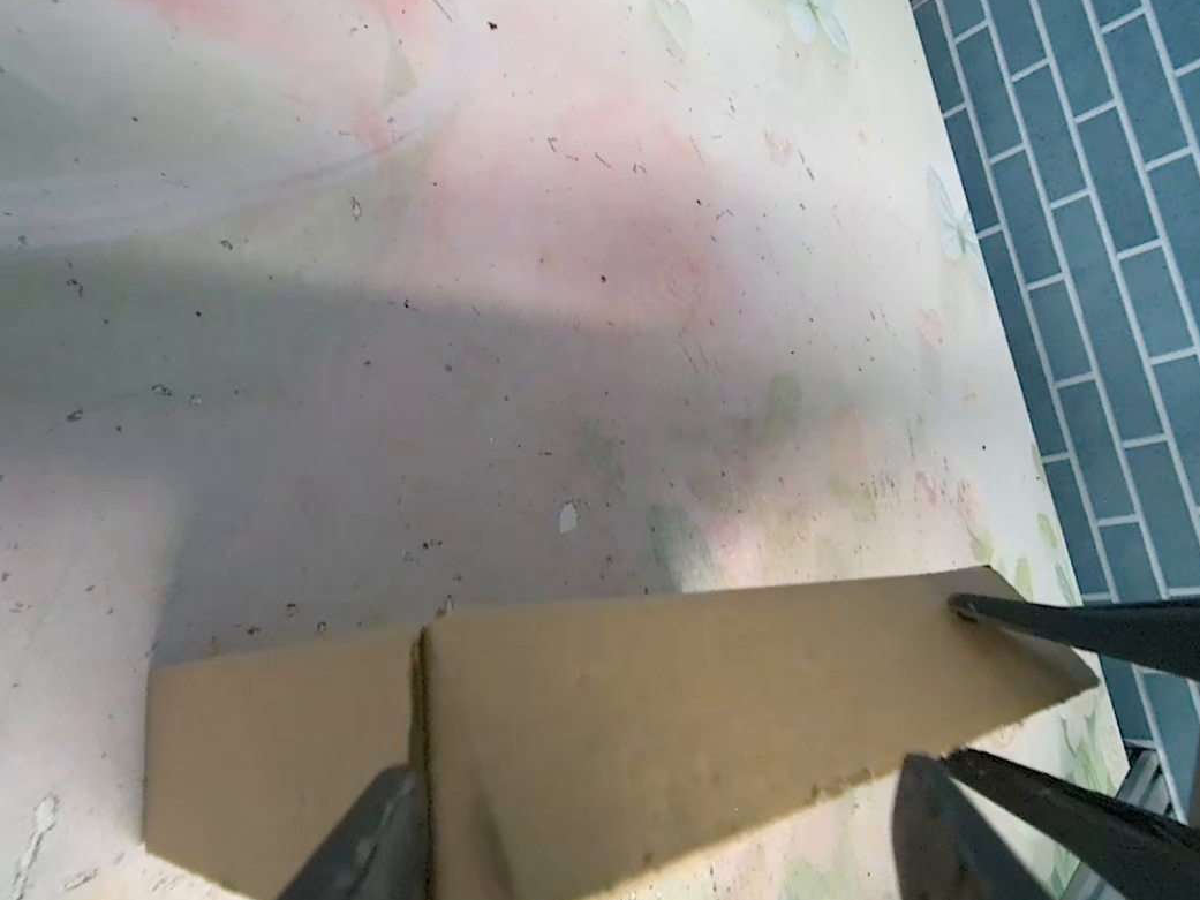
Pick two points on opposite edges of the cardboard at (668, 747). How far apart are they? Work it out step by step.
True span ≈ 25.2 cm
Opposite edges: (148, 846), (1087, 669)
Span in pixels = √((1087 − 148)² + (846 − 669)²) = 956 px
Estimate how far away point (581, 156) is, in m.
0.378
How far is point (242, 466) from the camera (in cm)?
23.7
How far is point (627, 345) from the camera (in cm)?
36.7
